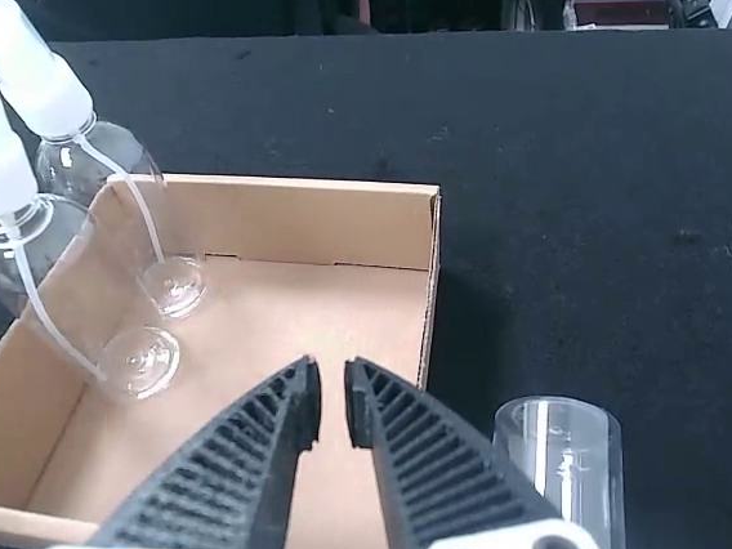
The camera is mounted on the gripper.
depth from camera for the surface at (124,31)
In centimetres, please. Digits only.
69.4
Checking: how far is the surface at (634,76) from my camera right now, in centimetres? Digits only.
33.2
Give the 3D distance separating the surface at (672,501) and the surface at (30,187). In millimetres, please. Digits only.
236
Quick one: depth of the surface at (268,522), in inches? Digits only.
3.8
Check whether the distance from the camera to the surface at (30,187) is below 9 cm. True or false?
False
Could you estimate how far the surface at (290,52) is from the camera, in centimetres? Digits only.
37.9
